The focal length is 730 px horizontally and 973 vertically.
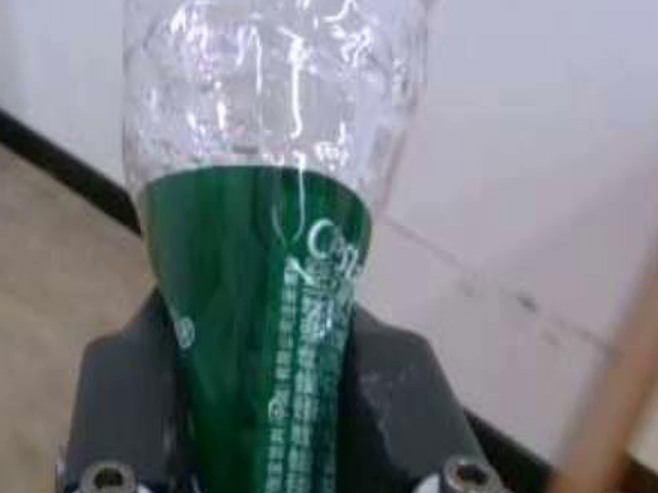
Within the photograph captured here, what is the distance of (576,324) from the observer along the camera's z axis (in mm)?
961

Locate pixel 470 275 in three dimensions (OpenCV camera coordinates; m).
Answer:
(0.175, 0.031, 0.995)

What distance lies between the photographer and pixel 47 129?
123.0 cm

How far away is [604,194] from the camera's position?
915 mm

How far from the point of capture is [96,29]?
3.717 feet

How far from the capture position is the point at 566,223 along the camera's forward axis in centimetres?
93.8

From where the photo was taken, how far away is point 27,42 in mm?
1197

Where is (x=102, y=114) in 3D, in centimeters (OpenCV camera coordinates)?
(-37.3, -16.6, 116.9)

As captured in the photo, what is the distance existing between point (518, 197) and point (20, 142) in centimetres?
85.0

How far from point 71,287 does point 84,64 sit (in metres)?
0.291

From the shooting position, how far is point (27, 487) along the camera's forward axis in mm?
766

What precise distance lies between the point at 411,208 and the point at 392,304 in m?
0.109

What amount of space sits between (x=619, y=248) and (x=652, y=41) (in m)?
0.174

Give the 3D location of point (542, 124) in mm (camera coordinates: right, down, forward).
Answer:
(238, -103, 922)

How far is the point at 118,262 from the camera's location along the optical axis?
44.83 inches

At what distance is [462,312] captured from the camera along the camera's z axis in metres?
1.010

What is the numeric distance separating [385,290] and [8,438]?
529mm
